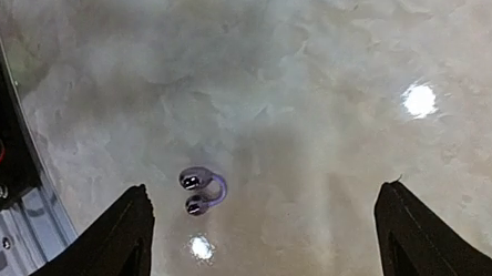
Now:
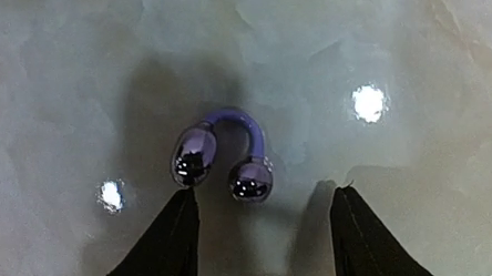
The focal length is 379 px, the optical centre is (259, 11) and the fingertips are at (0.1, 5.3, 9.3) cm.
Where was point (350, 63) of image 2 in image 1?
[273, 118]
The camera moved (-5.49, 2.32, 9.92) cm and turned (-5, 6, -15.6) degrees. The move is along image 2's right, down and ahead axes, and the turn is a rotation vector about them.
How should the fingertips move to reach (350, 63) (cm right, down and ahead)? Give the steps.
In image 1: (273, 118)
Lens distortion: small
Corrected for the turn = (273, 118) rotated by (5, -6, 15.6) degrees = (209, 78)
Parallax in x = 209 - 350 = -141 px
Pixels from centre = 209 - 259 = -50 px
Depth = (focal length · move right - pixels from centre · move ahead) / parallax = (379 · (-5.49) - (-50) · 9.92) / (-141) = (-2080.71 - (-496)) / (-141) = -1584.71 / (-141) = 11.2 cm
Right of the camera = (x - centre x) · depth / focal length = (350 - 259) · 11.2 / 379 = 2.7 cm
Down from the camera = (y - centre y) · depth / focal length = (63 - 11) · 11.2 / 379 = 1.5 cm
From the fingertips = (right, down, depth) - fingertips = (2.7, 1.5, 11.2) - (0.1, 5.3, 9.3) = (2.6, -3.8, 1.9) cm
If I closed now, would that point be between the fingertips? no
